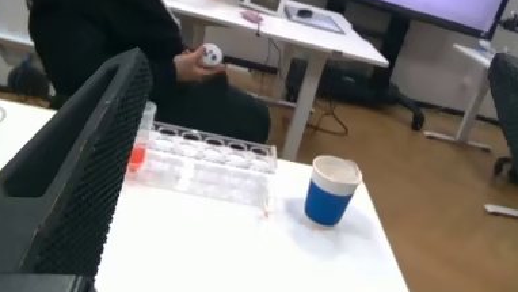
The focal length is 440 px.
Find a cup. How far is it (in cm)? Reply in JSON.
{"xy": [336, 175], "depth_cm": 67.6}
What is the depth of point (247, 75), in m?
3.595
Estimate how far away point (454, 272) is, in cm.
186.3
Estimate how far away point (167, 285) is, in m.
0.503
